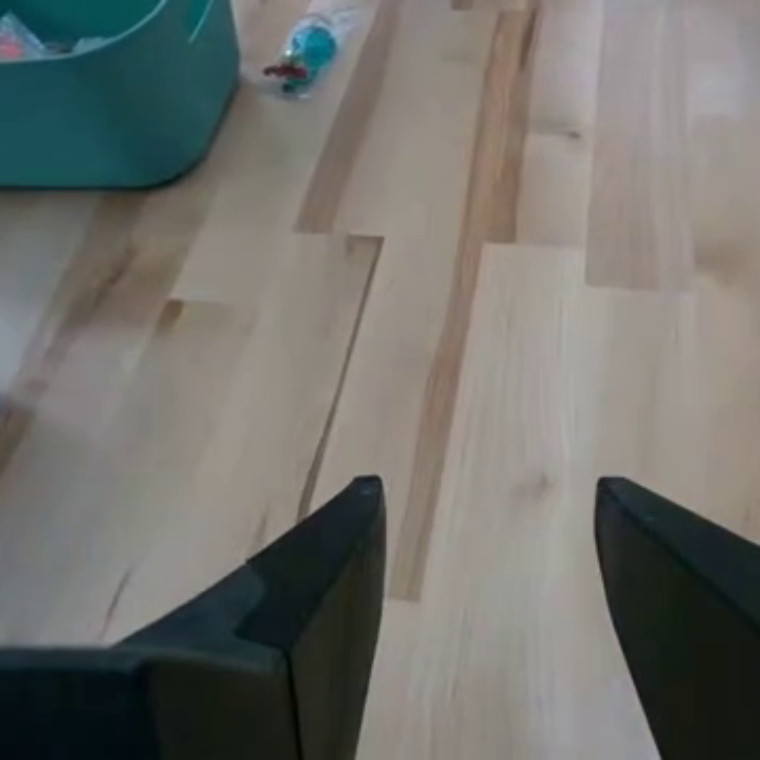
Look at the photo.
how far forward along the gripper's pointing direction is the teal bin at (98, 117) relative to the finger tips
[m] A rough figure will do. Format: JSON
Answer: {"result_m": 0.21}
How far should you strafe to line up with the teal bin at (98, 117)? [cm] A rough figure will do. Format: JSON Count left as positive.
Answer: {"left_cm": 15}
